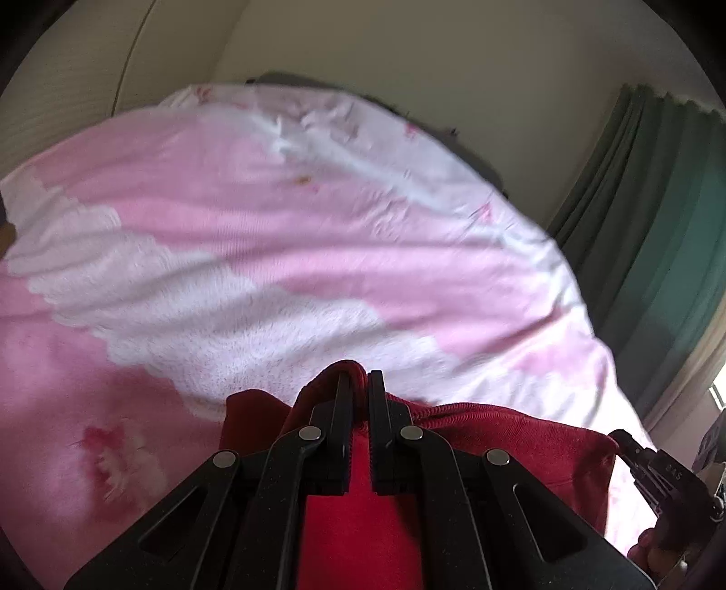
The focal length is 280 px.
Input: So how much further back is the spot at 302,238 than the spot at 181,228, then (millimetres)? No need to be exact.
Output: about 61 mm
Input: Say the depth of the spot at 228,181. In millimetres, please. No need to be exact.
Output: about 317 mm
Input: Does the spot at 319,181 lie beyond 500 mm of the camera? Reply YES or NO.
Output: NO
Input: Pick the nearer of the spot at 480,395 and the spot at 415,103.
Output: the spot at 480,395
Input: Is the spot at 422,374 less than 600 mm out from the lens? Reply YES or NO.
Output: YES
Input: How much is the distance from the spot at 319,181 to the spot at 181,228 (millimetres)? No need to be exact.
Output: about 220 mm
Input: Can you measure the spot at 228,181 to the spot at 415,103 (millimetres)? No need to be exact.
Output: about 1775 mm
